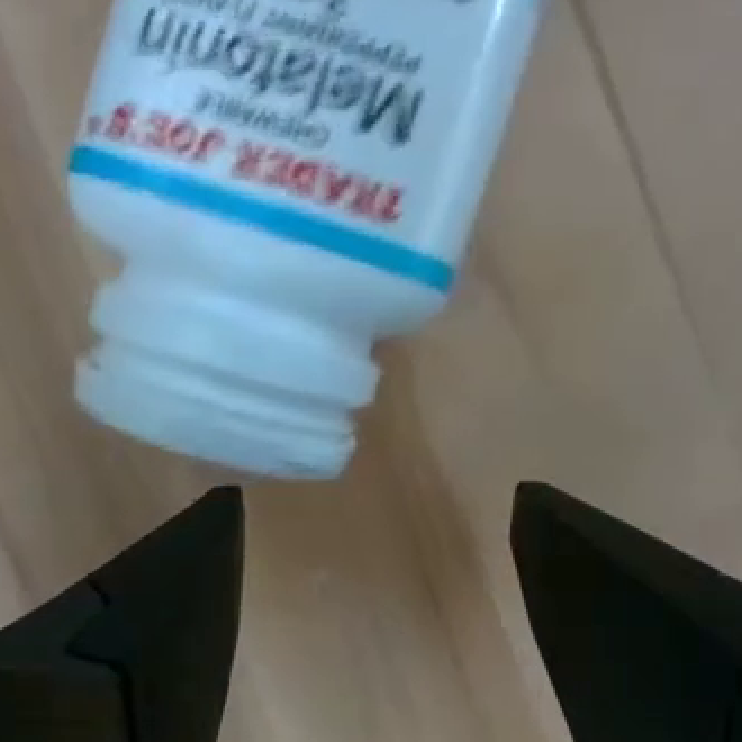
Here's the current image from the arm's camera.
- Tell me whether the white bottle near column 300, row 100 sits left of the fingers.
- Yep
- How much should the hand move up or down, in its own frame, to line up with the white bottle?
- It's 5.8 centimeters up.
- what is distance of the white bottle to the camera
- The depth is 7.8 centimeters.
